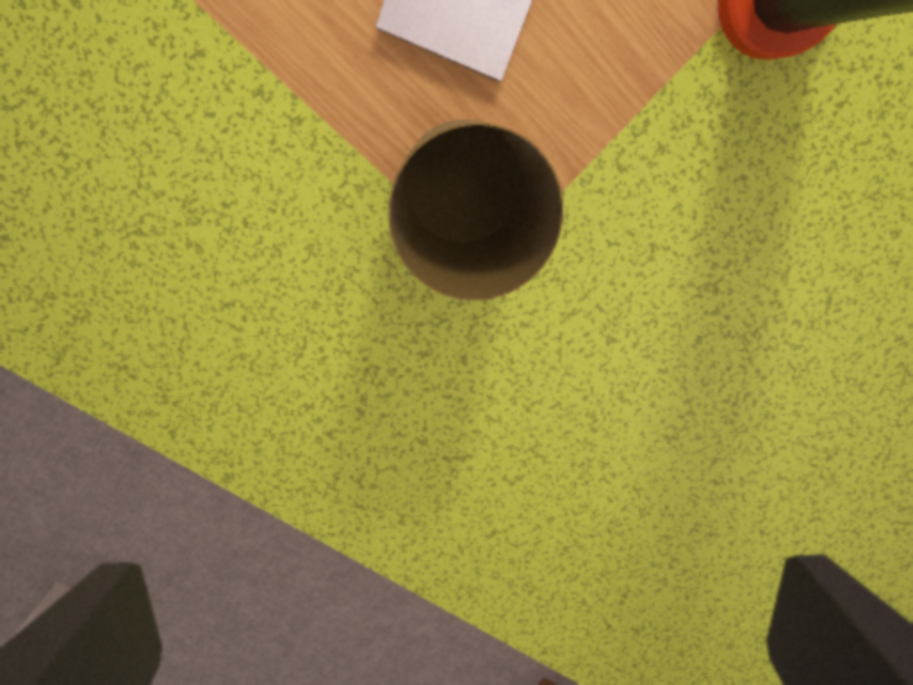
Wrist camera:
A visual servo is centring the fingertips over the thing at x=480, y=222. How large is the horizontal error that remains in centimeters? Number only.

2

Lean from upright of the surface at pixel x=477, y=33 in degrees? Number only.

90

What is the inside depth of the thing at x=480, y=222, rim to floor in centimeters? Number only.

15

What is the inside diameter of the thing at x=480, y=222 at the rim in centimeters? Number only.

10

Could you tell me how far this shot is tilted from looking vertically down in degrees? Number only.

22

